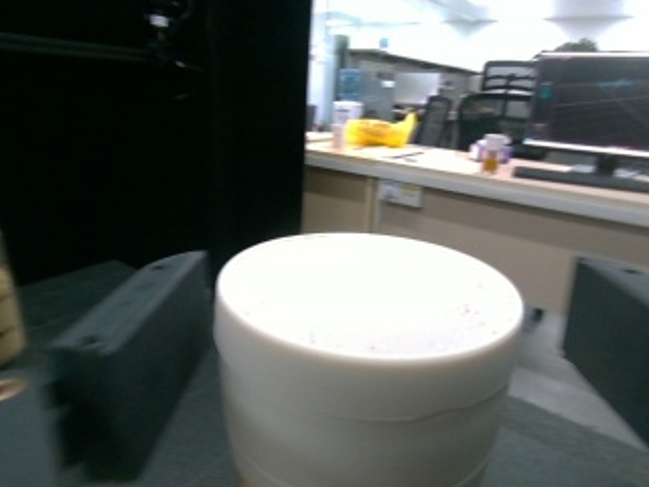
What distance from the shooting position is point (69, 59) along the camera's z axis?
3.797 feet

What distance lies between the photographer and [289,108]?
4.440ft

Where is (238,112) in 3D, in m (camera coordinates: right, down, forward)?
(-0.275, -0.421, 1.432)

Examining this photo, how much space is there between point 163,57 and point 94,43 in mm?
184

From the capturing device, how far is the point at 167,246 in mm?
1528

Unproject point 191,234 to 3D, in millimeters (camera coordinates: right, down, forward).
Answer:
(-468, -32, 1584)

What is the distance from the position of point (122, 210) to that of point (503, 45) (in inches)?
111.63

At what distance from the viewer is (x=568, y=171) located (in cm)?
152.7

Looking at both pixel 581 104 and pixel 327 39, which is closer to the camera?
pixel 581 104

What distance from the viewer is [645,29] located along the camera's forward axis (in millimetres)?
2469

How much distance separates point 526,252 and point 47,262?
138.4cm

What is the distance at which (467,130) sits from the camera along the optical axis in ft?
8.402

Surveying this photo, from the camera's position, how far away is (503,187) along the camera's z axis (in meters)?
1.361

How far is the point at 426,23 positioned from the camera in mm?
3380

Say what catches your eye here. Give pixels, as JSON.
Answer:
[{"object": "white lid", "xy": [368, 305]}]

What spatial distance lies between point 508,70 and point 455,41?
95.4 cm

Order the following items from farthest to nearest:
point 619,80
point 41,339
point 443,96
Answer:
point 443,96 > point 619,80 > point 41,339

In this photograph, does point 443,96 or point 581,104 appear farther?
point 443,96
